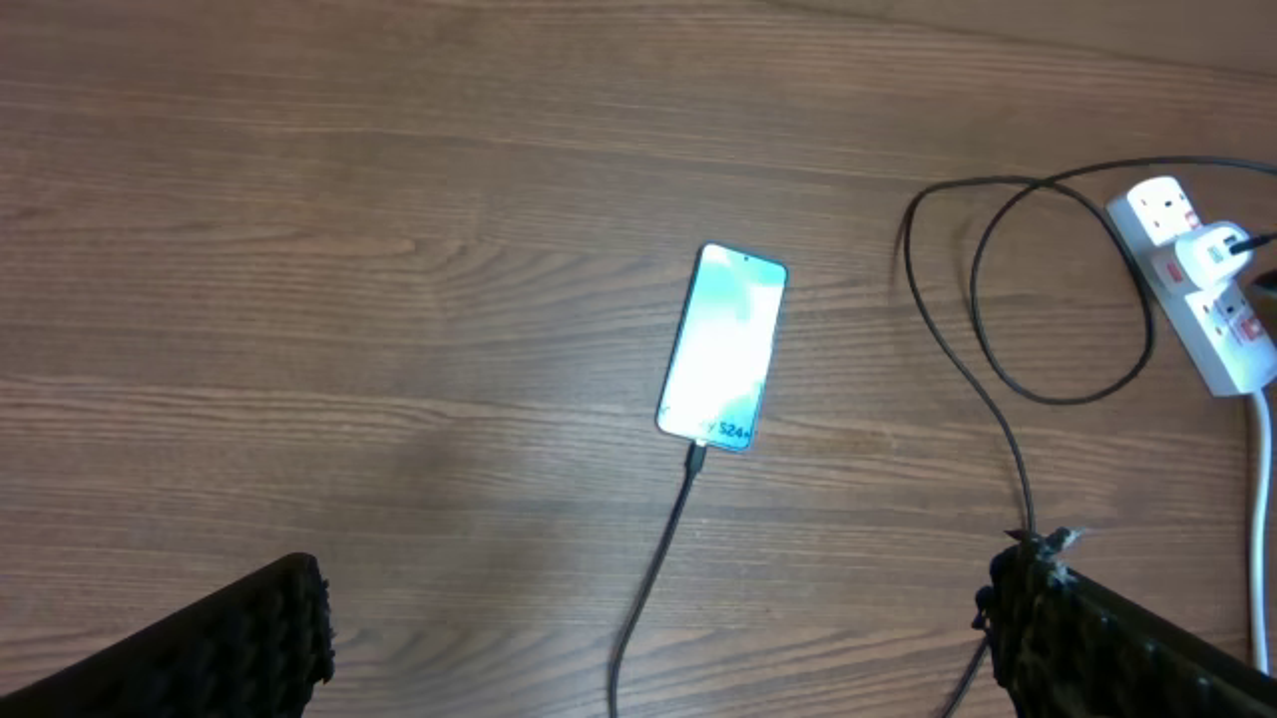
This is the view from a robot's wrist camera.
real length of the phone at (711, 397)?
approximately 6.2 inches

How far away does the phone at (711, 397) sit from the point where this was shot?
approximately 19.9 inches

I'm curious how wide the phone at (711, 397) is.
approximately 2.9 inches

